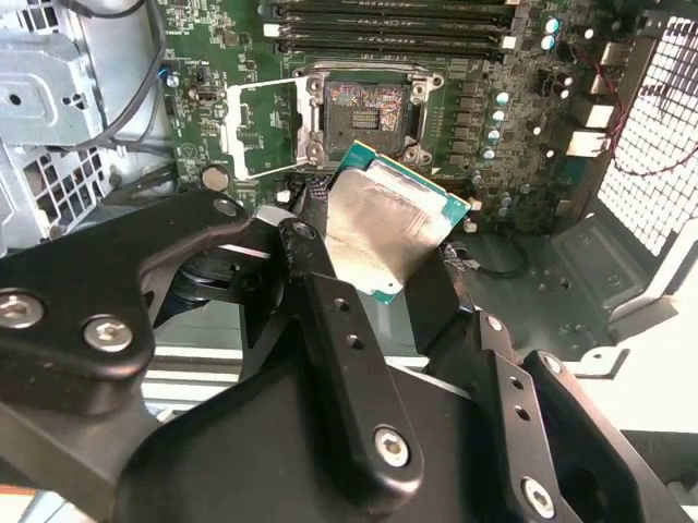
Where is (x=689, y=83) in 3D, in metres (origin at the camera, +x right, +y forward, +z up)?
(0.178, 0.222, 0.091)

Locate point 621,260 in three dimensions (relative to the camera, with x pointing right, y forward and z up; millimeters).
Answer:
(164, 257, -1)

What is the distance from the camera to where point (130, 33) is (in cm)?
29.0

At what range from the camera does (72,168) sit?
30.4cm

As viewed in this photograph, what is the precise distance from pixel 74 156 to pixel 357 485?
1.092 ft

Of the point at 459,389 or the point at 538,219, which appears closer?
the point at 459,389

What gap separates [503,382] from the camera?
0.09 metres

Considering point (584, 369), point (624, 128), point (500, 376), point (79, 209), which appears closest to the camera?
point (500, 376)

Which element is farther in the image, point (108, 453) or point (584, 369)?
point (584, 369)

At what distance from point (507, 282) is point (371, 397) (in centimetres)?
27.0

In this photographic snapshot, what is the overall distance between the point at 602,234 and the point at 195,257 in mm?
272

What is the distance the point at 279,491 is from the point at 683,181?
0.849 feet

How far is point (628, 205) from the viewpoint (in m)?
0.27

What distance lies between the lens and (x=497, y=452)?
0.239 ft

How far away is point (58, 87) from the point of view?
0.22m

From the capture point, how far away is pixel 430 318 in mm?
135

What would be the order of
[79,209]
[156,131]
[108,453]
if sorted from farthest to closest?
[156,131], [79,209], [108,453]

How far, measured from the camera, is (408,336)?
0.27 m

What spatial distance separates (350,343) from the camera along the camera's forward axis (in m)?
0.08

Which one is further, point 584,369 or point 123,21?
point 123,21

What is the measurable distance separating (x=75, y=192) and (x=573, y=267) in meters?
0.35

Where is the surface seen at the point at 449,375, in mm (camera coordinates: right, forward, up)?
(26, 109, -29)

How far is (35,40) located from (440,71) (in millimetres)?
235
